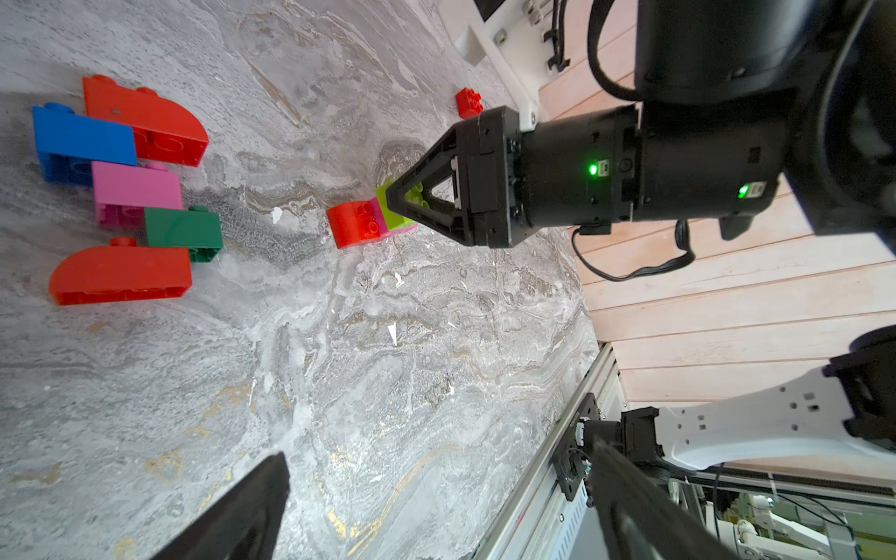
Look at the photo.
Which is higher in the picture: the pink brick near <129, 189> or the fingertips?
In the picture, the pink brick near <129, 189> appears higher than the fingertips.

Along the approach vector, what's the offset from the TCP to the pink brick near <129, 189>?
Around 9.5 cm to go.

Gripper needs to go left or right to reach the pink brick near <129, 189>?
Going by the photo, left.

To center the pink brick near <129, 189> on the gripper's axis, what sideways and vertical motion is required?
You'd move 15.2 cm left and 5.8 cm up.

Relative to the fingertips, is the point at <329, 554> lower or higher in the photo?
The point at <329, 554> is lower in the photo.

